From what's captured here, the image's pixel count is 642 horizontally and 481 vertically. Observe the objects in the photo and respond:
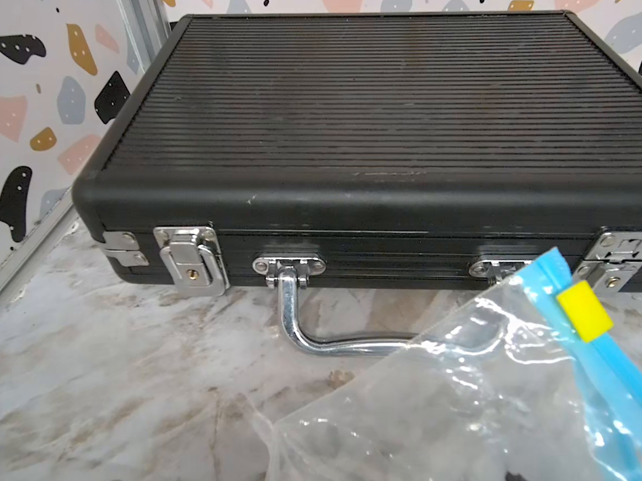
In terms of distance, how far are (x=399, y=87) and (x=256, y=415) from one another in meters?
0.180

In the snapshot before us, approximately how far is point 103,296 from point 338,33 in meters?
0.222

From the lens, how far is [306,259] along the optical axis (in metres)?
0.172

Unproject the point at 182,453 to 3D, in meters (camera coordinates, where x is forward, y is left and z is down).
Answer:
(0.147, 0.059, 0.085)

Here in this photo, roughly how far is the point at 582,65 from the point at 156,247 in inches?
10.28

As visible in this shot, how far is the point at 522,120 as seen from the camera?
0.642 ft

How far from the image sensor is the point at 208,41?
27.0 centimetres

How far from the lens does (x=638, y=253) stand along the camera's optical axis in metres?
0.171

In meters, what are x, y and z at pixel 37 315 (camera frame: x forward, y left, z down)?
(0.198, 0.156, 0.039)

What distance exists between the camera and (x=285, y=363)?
0.173 metres

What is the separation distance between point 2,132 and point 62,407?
24.5 centimetres

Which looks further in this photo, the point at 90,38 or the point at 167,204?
the point at 90,38

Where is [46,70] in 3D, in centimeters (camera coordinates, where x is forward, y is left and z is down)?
(34.0, 24.1, -13.7)

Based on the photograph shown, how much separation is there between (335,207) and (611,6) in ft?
1.188

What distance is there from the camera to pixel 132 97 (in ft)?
0.712

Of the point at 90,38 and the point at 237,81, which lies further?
the point at 90,38

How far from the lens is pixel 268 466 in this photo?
0.470 ft

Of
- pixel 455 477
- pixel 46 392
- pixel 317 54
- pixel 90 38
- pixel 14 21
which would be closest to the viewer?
pixel 455 477

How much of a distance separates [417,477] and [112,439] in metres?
0.131

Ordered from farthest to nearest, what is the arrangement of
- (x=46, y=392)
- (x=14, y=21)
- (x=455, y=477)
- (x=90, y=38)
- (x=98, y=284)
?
1. (x=90, y=38)
2. (x=14, y=21)
3. (x=98, y=284)
4. (x=46, y=392)
5. (x=455, y=477)

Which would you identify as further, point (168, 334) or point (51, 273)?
point (51, 273)

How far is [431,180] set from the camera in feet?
0.529

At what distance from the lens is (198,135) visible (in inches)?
7.43
